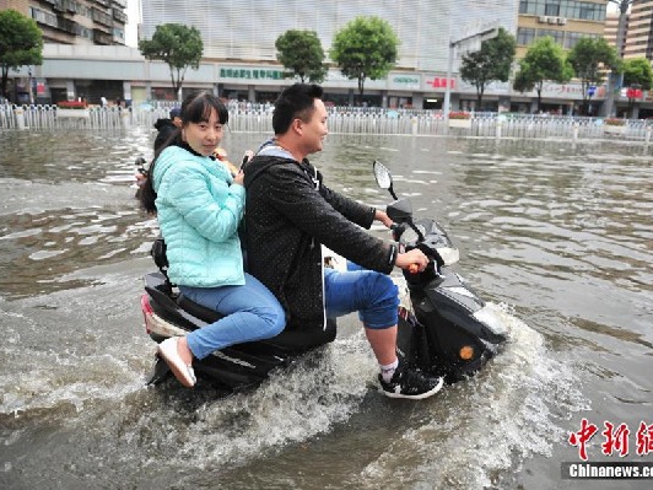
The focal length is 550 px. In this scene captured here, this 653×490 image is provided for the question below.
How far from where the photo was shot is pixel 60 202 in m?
8.35

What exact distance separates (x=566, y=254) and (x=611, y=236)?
1292mm

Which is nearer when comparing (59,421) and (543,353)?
(59,421)

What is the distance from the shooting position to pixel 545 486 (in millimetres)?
2407

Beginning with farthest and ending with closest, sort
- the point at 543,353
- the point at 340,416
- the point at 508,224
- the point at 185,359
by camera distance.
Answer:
the point at 508,224, the point at 543,353, the point at 340,416, the point at 185,359

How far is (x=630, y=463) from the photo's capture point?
8.66 ft

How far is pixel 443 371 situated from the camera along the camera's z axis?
308 centimetres

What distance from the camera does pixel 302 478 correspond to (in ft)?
8.06

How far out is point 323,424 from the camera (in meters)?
2.88

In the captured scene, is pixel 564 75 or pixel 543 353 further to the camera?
pixel 564 75

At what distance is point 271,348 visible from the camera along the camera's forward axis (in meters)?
2.72

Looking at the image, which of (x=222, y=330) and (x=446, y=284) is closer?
(x=222, y=330)

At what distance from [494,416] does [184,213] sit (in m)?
1.88

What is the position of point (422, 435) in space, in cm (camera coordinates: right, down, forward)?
(48, 96, 275)

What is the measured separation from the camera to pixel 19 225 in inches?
274

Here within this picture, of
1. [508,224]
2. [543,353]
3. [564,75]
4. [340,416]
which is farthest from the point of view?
[564,75]

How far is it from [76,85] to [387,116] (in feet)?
117

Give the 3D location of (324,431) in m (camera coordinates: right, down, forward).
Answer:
(-0.01, 0.96, 2.83)

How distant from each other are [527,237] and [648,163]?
12120mm

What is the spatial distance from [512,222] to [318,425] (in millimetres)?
5588

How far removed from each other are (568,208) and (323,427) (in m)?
7.32

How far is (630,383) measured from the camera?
338cm

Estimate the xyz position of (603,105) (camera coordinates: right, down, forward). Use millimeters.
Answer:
(29685, -15007, 58382)
